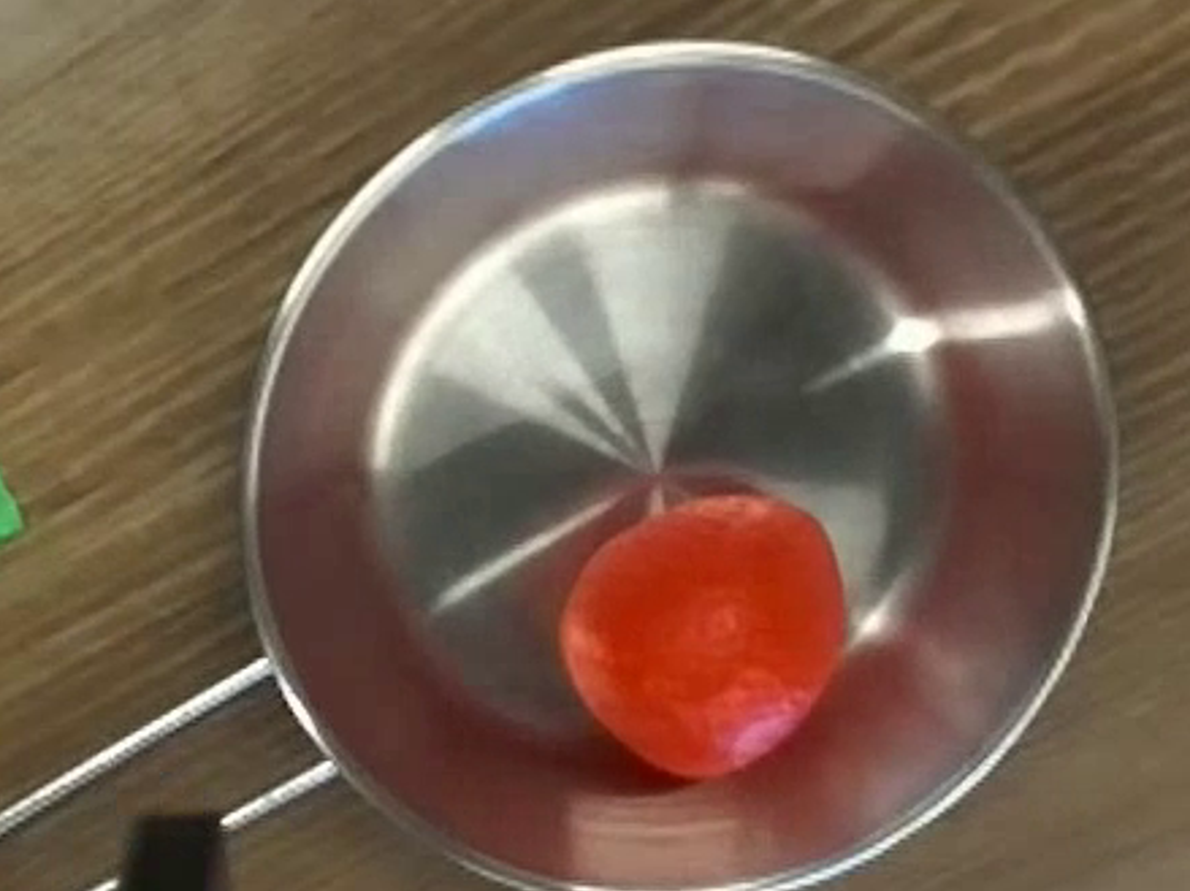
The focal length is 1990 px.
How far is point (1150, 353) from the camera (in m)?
0.34
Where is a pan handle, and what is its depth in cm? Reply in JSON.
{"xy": [210, 700], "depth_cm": 35.2}
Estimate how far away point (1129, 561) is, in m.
0.35
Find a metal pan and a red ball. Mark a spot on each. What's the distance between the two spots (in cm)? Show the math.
Metal pan: at (692, 280), depth ≈ 33.3 cm
Red ball: at (703, 605), depth ≈ 33.8 cm
Offset in the image plane ≈ 5.4 cm
Depth offset = 33.8 - 33.3 = 0.5 cm
Distance = sqrt(offset in the image plane^2 + depth offset^2) = sqrt(5.4^2 + 0.5^2) = 5.4 cm
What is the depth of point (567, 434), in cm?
34.0
